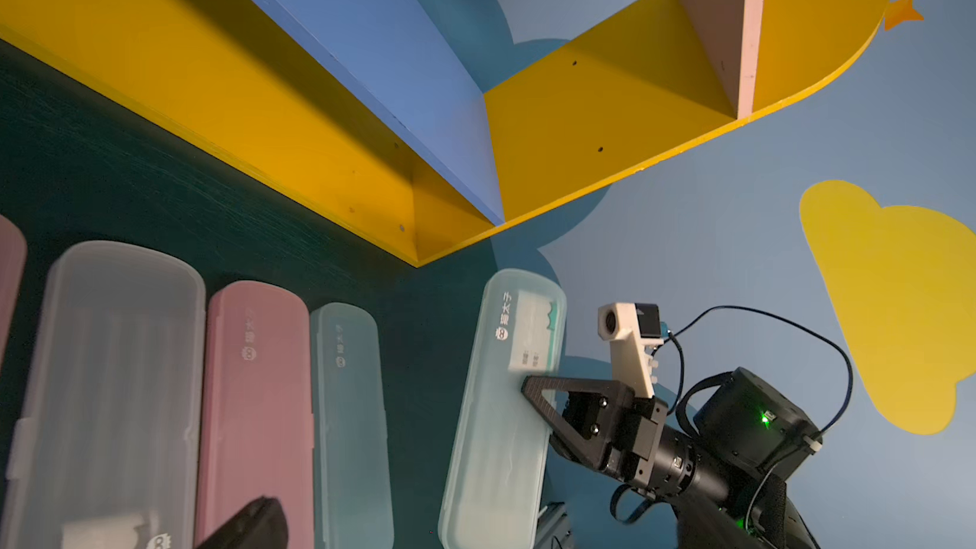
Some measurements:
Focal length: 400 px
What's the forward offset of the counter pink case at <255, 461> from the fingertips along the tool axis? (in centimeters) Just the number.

12.9

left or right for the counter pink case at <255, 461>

left

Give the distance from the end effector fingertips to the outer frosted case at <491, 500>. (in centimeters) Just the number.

22.9

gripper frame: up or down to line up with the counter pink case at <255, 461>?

down

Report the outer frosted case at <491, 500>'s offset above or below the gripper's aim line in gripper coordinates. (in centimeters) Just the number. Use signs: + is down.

18.6

